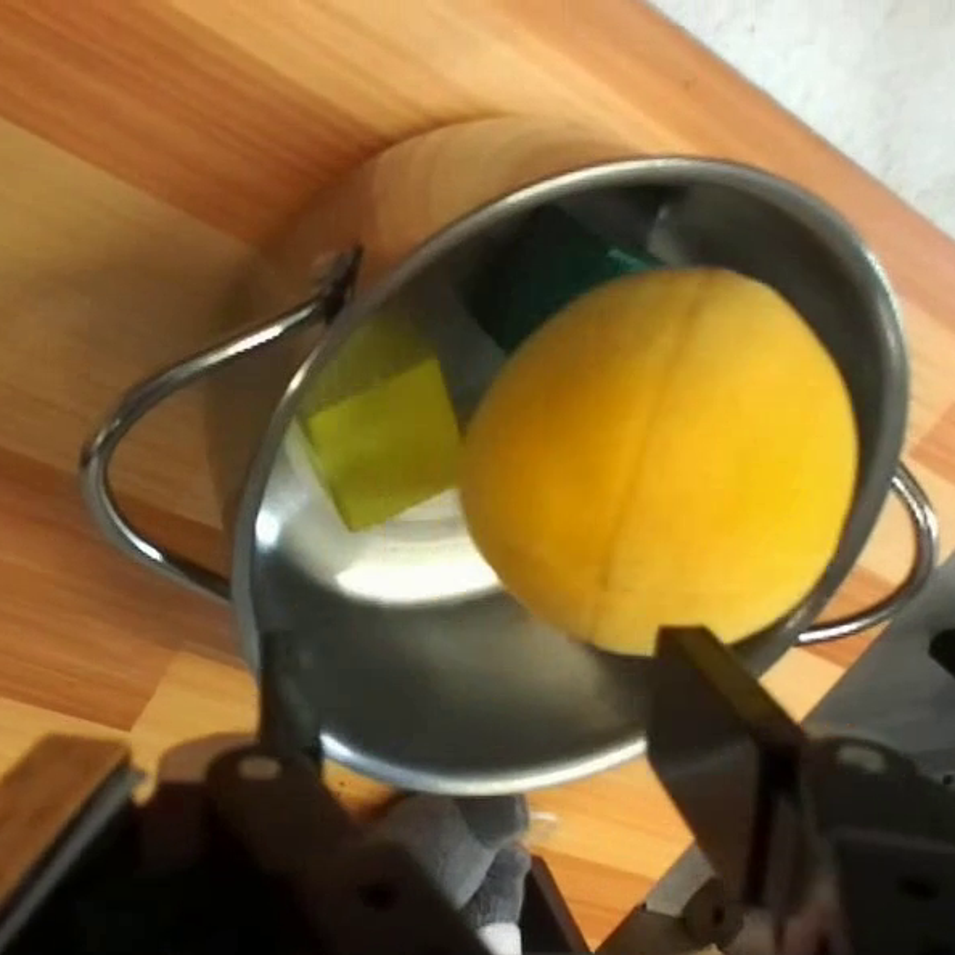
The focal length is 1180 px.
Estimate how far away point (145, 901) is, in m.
0.11
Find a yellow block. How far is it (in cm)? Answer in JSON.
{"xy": [385, 444], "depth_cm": 23.8}
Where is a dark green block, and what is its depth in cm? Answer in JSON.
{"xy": [555, 274], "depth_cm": 23.7}
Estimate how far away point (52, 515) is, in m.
0.27
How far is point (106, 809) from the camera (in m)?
0.11
